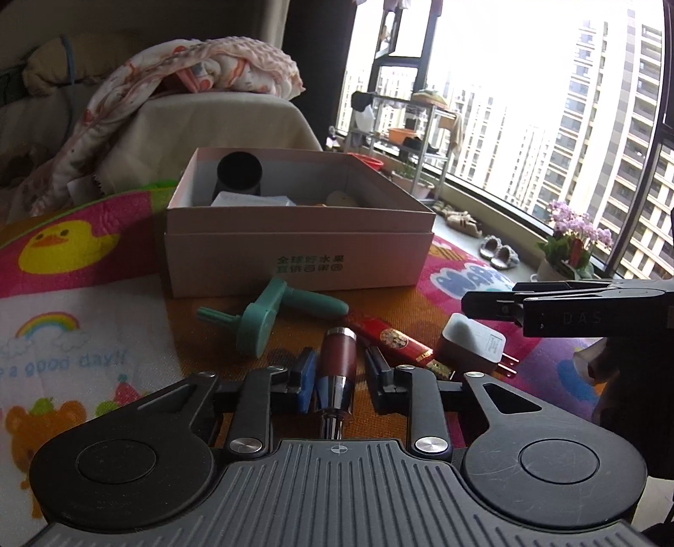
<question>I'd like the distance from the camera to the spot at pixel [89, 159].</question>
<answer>Roughly 0.347 m</answer>
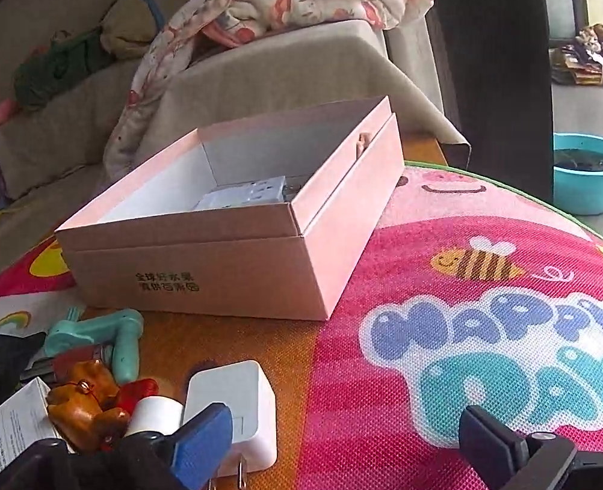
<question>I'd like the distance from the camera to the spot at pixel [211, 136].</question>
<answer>Roughly 0.422 m</answer>
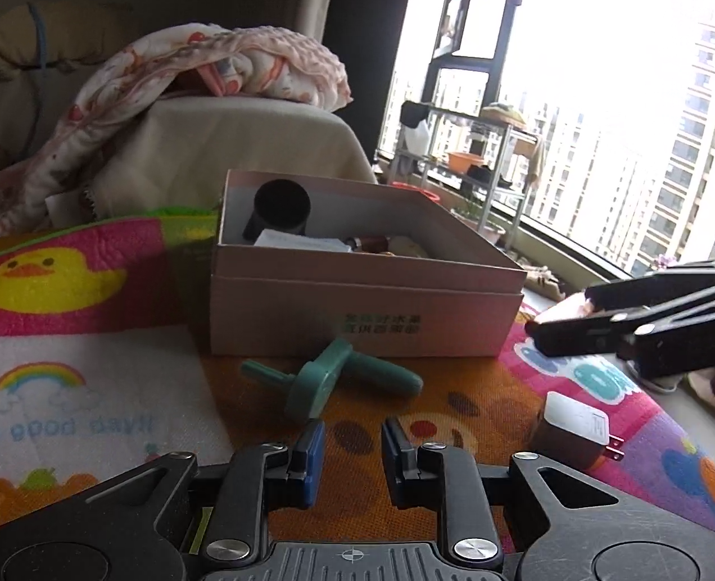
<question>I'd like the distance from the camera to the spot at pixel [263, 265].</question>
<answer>Roughly 0.213 m</answer>
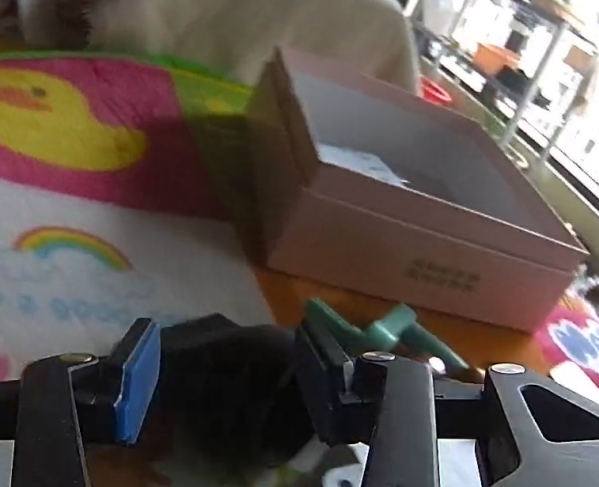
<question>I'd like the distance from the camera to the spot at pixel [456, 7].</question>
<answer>Roughly 2.607 m</answer>
